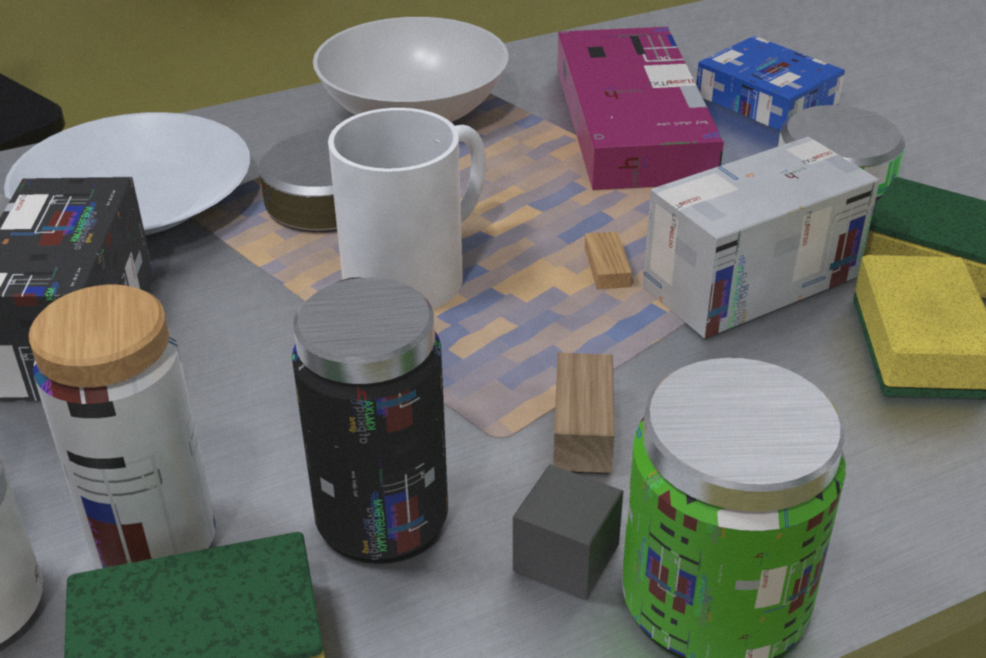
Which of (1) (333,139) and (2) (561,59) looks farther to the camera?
(2) (561,59)

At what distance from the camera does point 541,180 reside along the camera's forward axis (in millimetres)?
859

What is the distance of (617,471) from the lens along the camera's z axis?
2.062 ft

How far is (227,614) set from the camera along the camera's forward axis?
51.1cm

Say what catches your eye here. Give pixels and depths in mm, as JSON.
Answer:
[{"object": "box", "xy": [635, 108], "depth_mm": 871}]

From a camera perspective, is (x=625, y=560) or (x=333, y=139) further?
(x=333, y=139)

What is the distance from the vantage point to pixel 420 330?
0.52 metres

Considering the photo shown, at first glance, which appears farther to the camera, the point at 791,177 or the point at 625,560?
the point at 791,177

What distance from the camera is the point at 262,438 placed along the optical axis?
2.133 feet

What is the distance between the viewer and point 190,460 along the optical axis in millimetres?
547

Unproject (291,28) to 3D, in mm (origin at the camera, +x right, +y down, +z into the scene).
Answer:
(-477, -712, 2855)

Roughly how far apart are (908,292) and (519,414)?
0.776ft

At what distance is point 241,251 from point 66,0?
8.205 feet

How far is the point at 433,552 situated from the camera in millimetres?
586

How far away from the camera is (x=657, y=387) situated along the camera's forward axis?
1.673ft

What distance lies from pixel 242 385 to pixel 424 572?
17.6 cm

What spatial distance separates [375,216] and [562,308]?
0.428 ft

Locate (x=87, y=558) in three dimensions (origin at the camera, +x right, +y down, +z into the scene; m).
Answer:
(-0.196, 0.111, 0.584)
